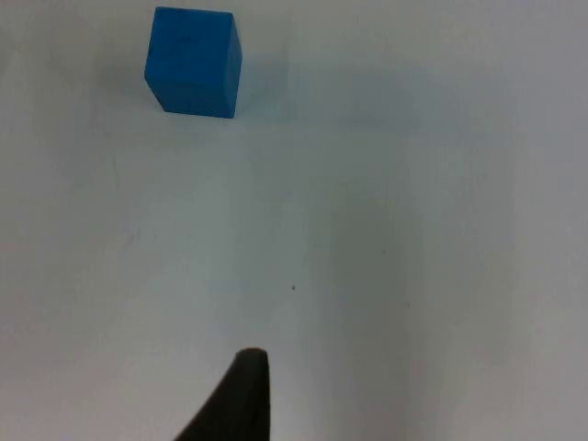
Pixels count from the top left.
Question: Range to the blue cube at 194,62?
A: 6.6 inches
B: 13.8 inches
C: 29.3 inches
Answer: B

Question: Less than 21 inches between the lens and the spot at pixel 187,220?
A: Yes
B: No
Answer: A

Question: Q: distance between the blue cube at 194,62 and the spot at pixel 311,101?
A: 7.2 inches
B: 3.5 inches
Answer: B

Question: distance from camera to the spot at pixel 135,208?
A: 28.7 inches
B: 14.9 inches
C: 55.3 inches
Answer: B

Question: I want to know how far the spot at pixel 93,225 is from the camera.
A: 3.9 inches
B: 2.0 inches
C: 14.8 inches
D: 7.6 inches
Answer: C

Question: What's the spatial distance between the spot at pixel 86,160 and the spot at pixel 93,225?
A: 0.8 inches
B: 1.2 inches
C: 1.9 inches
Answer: C

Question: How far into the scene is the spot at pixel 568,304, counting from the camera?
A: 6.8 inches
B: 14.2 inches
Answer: B

